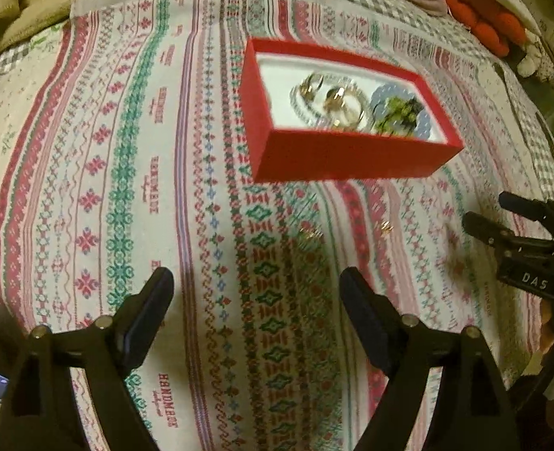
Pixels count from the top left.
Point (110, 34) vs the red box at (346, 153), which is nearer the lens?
The red box at (346, 153) is the nearer one.

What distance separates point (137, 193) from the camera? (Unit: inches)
Estimated at 5.7 inches.

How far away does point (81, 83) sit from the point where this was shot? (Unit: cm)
16.7 centimetres or so.

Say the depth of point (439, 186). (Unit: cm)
It's roughly 20.9 centimetres from the lens.

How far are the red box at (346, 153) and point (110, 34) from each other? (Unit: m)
Somewhere around 0.320 metres.

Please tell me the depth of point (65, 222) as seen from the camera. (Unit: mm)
Maybe 128 millimetres.

